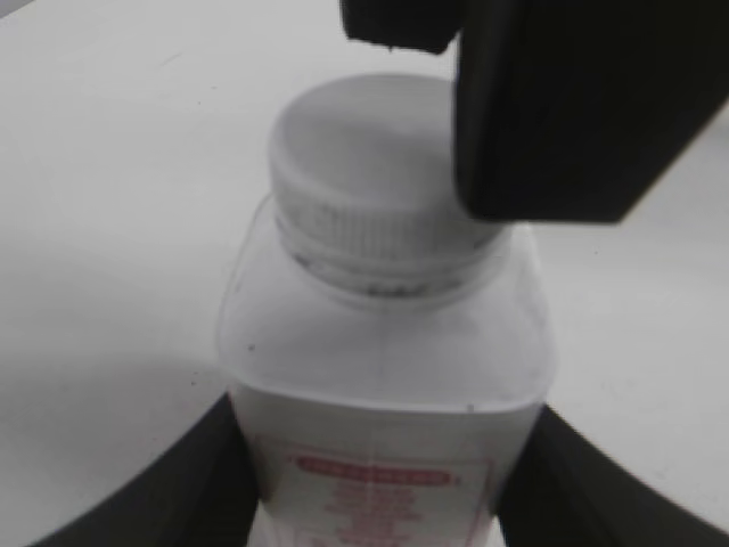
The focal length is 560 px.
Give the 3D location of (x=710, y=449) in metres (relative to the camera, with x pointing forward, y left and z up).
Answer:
(0.168, -0.102, -0.057)

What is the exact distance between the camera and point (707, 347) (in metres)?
0.194

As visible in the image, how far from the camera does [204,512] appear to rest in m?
0.080

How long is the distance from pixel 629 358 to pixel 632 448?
0.033m

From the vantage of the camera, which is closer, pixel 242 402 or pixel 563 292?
pixel 242 402

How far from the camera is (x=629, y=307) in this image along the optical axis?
0.659 feet

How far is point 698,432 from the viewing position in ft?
0.561

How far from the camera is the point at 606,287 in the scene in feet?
0.673

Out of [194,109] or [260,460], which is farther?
[194,109]

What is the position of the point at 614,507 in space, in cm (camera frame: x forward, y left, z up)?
(7.3, -3.2, -3.2)

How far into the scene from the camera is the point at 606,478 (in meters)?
0.081

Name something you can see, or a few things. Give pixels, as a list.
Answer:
- cap [365, 149]

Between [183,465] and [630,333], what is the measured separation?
0.160 meters

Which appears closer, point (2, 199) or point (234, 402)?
point (234, 402)

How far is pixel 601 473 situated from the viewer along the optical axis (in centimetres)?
8.2

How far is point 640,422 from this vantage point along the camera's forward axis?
0.170 metres

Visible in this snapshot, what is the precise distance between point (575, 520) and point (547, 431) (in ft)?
0.068

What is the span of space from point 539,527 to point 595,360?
106 millimetres
